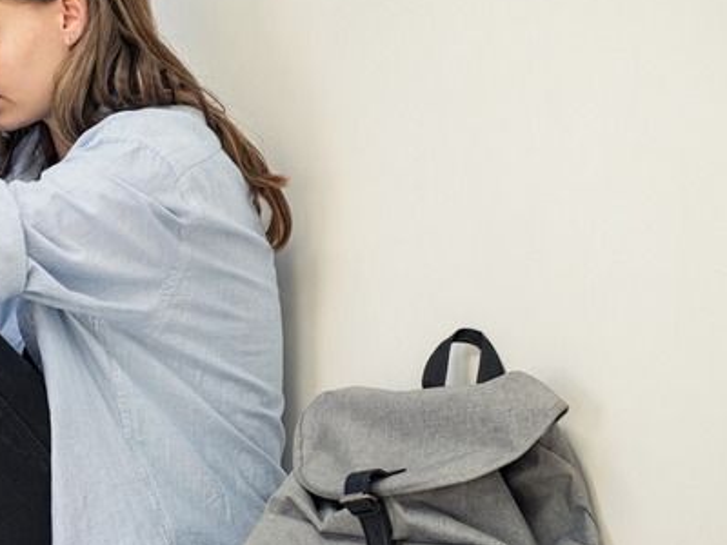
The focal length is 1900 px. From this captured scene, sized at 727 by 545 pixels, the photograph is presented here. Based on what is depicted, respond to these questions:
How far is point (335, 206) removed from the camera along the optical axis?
6.72 feet

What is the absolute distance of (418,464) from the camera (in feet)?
5.40

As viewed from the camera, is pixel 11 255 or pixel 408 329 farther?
pixel 408 329

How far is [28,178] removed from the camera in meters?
2.01

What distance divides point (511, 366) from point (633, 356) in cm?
15

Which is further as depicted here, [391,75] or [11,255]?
[391,75]

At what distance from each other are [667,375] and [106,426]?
1.69 ft

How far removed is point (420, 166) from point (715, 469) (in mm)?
472

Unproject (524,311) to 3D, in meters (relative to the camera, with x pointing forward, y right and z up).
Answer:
(1.83, 0.15, -0.04)

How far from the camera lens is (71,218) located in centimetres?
168

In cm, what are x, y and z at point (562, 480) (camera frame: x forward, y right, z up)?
(172, 18, -19)

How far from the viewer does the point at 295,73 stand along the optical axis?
212 cm

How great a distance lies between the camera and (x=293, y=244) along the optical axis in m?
2.10

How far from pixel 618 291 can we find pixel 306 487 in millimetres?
332

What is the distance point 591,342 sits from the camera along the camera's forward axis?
1760 mm

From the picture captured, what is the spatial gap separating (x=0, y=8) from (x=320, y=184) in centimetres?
40

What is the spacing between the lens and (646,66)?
172cm

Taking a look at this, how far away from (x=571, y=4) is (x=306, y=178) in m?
0.41

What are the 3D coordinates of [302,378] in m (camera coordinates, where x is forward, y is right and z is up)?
(2.07, -0.07, -0.12)

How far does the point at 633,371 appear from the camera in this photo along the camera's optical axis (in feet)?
5.65
